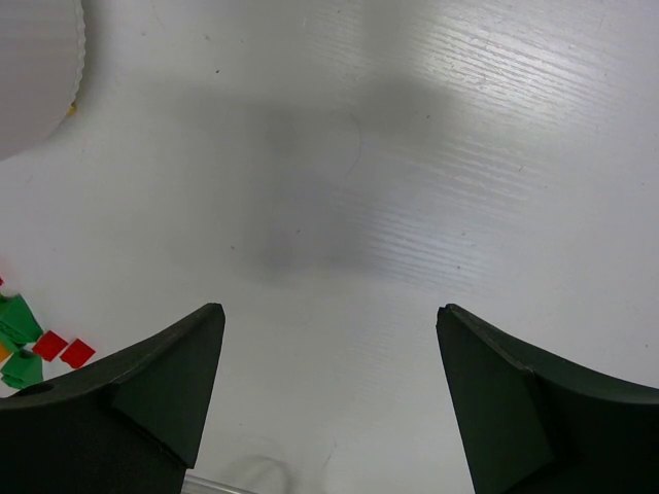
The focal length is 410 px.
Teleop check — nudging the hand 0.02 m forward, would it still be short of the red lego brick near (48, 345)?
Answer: yes
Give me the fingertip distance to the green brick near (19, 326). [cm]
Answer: 24.9 cm in a straight line.
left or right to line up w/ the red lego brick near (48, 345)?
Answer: Left!
